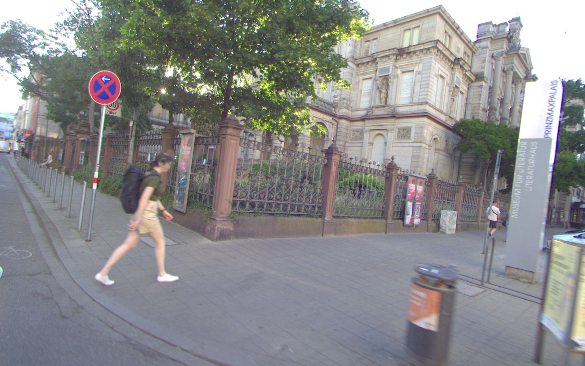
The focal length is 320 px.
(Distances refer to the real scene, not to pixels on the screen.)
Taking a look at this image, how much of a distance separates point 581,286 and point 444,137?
28215mm

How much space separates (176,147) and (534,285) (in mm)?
9563

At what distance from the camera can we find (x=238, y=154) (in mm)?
6978

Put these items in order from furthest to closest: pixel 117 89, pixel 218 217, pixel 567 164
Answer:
1. pixel 567 164
2. pixel 218 217
3. pixel 117 89

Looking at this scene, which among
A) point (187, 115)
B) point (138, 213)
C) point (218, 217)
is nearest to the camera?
point (138, 213)

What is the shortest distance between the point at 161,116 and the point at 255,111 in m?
51.7

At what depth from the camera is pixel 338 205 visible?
379 inches

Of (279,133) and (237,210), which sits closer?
(237,210)

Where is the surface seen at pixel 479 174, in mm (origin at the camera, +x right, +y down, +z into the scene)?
(18314, -785, 30588)

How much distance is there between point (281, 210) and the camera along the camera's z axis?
26.7 ft

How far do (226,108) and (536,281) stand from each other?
896 cm

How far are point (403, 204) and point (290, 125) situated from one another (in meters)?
6.47

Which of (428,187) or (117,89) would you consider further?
(428,187)

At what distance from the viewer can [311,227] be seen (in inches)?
340

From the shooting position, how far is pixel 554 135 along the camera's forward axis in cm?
667

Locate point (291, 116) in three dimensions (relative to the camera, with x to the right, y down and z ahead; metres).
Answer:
(-0.02, -1.84, 9.21)

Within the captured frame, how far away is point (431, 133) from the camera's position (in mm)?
26274

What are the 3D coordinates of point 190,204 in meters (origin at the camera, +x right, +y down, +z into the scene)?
(-2.53, 0.52, 7.91)

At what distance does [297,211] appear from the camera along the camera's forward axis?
8626 millimetres

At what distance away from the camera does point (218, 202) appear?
22.3 ft

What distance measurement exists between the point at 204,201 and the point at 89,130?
1656 centimetres

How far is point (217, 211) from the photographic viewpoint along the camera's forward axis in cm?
683

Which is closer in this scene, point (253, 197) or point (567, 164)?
point (253, 197)
